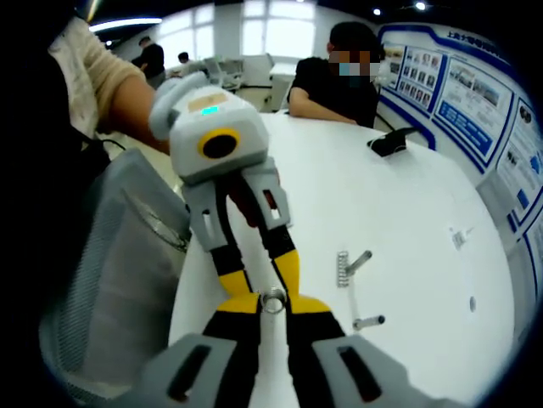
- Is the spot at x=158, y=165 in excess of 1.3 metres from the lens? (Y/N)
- Y
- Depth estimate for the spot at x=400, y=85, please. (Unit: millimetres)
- about 2078 millimetres
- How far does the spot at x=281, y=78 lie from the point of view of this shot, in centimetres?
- about 159 centimetres
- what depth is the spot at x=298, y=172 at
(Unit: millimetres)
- about 373 millimetres
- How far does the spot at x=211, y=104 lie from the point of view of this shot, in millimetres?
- about 91 millimetres
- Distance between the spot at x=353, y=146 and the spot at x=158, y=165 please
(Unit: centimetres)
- about 205 centimetres
